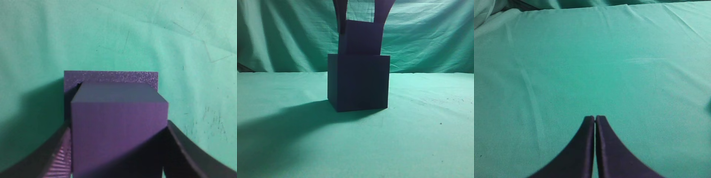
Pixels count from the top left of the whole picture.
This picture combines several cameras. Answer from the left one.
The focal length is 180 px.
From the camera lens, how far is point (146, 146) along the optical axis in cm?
9.9

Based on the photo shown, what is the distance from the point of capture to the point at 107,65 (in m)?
0.235

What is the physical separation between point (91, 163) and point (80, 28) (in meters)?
0.179

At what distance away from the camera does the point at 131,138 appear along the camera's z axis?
0.097 meters

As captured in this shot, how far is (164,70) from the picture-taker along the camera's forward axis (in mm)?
237

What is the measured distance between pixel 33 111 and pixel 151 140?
0.188 m

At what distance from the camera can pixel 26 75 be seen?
235mm

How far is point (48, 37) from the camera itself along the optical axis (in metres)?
0.232

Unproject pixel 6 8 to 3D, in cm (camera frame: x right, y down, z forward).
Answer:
(-14.3, -9.3, 23.1)

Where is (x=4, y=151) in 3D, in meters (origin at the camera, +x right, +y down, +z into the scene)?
(-0.152, 0.091, 0.242)

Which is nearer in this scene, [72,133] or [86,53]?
[72,133]

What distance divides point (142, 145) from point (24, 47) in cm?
20.5

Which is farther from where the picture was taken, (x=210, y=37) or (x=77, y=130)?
(x=210, y=37)

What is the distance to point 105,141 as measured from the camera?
96 mm

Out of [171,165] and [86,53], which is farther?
[86,53]

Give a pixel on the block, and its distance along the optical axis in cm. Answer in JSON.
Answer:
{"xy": [118, 126], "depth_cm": 9.5}

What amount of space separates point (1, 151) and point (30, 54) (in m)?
0.134

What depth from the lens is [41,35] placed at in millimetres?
233
